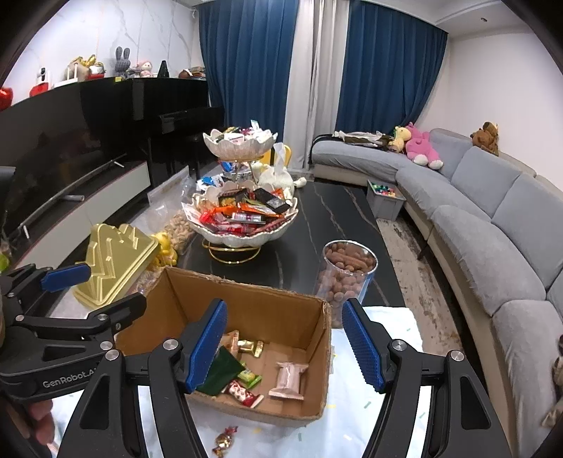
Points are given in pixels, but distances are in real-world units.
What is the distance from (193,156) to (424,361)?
6.884ft

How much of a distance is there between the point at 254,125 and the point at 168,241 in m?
0.42

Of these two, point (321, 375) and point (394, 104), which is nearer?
point (321, 375)

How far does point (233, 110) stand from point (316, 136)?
101.9 cm

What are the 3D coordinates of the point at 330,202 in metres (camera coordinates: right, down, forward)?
(0.179, -0.158, 0.828)

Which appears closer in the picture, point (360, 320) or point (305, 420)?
point (360, 320)

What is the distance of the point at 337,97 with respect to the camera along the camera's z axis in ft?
6.63

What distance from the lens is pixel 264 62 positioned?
5.823ft

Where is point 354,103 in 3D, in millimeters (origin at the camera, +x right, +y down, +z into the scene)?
(791, -1572, 1995)

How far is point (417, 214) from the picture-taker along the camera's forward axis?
1.25 m

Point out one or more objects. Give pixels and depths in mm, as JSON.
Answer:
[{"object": "open cardboard box", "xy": [246, 292], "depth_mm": 270}, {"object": "dark green pack", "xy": [222, 373], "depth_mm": 265}, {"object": "two-tier shell bowl stand", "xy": [239, 211], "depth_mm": 471}, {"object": "pink pack", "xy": [289, 381], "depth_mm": 264}, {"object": "gold lidded container", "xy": [116, 261], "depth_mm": 297}]

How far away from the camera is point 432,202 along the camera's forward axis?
3.430 ft

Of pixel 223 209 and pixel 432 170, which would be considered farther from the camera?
pixel 432 170

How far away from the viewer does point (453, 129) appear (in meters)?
1.75

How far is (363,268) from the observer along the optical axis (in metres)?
0.36

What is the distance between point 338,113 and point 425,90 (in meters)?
1.21

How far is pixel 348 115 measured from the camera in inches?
82.83

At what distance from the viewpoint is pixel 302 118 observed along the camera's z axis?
2.11 meters
